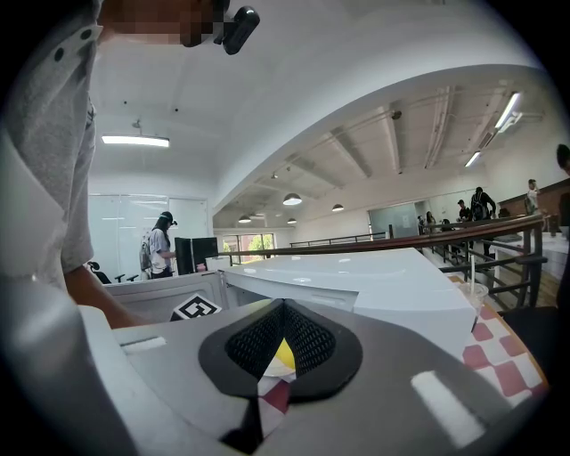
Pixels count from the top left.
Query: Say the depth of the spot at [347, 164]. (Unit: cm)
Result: 380.2
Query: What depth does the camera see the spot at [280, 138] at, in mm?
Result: 1422
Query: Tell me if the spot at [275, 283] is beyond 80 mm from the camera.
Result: Yes
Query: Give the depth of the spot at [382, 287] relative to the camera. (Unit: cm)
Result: 11.2
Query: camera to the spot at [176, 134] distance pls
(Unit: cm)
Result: 191.1
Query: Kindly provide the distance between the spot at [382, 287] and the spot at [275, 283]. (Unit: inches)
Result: 5.5
